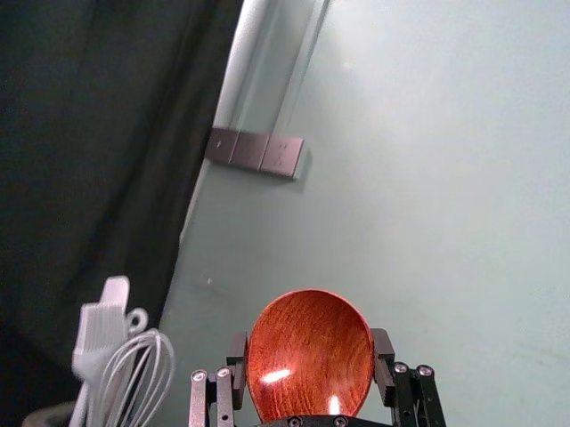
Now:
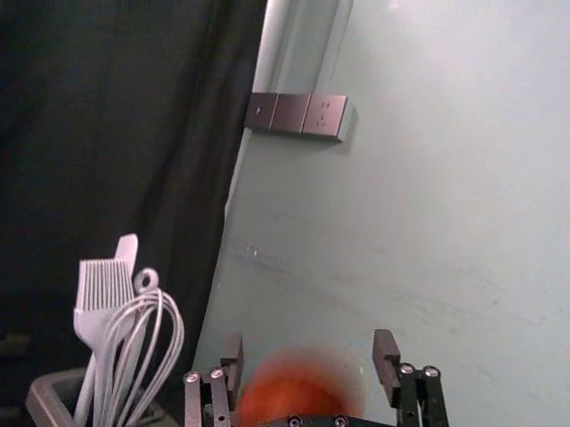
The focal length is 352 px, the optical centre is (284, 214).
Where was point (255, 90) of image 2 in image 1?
[216, 125]
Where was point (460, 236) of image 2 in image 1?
[397, 271]
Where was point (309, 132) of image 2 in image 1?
[266, 169]
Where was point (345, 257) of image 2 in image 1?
[295, 287]
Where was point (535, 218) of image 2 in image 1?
[457, 259]
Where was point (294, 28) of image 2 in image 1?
[256, 72]
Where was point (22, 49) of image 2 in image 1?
out of view
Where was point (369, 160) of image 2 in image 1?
[320, 199]
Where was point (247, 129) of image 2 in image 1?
[206, 159]
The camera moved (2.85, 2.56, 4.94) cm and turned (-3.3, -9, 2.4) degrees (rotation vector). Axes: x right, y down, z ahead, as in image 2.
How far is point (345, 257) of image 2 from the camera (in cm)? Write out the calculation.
Match in image 1: (295, 287)
Lens distortion: small
Corrected for the turn = (295, 287) rotated by (3.3, 9, -2.4) degrees = (353, 265)
Shift in x = 353 - 345 = 8 px, too small to triangulate
Estimated depth ≈ 71.6 cm
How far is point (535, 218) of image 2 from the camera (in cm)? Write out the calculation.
Match in image 1: (457, 259)
Lens distortion: small
Corrected for the turn = (457, 259) rotated by (3.3, 9, -2.4) degrees = (532, 233)
Shift in y = 233 - 218 = 15 px
Pixels from centre = 233 - 214 = 19 px
Depth = (focal length * move down - pixels from centre * move ahead) / shift = (352 * 2.56 - 19 * 4.94) / 15 = (901.12 - 93.86) / 15 = 807.26 / 15 = 53.8 cm
